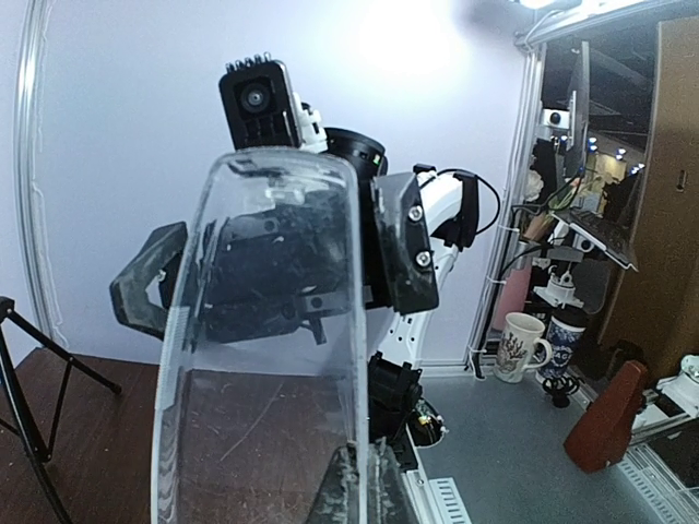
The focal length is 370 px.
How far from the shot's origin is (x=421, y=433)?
0.58 meters

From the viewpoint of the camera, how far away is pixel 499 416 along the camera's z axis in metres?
0.64

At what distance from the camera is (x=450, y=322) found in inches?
30.62

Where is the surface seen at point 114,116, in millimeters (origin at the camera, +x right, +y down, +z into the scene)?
(-466, -297, 546)

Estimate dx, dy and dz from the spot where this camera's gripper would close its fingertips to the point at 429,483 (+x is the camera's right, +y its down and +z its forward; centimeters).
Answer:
(10.3, 26.0, 38.6)

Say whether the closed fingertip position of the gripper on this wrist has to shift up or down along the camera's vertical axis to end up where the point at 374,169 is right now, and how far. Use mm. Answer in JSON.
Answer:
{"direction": "up", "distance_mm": 129}

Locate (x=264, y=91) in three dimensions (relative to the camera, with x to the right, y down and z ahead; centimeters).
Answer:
(-4.8, -9.1, 16.5)

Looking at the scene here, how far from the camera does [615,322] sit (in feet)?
7.83

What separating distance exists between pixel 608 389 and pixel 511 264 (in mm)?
326

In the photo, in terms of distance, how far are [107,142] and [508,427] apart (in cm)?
93.6

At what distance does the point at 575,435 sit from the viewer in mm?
537

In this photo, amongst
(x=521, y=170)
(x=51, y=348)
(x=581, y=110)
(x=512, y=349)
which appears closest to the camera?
(x=51, y=348)

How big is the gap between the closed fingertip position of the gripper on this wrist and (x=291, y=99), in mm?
164

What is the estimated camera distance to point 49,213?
577mm

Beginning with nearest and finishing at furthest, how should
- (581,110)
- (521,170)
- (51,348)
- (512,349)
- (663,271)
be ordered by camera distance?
(51,348)
(581,110)
(521,170)
(512,349)
(663,271)

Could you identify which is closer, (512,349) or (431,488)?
(431,488)

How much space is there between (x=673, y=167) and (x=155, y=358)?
10.106 feet

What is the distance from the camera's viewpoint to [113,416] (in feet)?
1.63

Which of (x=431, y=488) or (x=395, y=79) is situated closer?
(x=431, y=488)

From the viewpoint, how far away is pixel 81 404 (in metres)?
0.50

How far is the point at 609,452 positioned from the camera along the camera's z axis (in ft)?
1.59

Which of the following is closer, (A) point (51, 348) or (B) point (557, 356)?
(A) point (51, 348)

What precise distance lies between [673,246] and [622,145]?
1210mm

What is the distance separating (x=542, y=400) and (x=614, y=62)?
3.36m

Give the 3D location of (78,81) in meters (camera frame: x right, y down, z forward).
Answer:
(-0.553, -0.376, 0.505)

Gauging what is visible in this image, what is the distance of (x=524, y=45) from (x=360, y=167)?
586mm

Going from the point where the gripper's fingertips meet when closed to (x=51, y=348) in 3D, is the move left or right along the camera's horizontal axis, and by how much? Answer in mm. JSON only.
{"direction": "left", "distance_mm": 432}
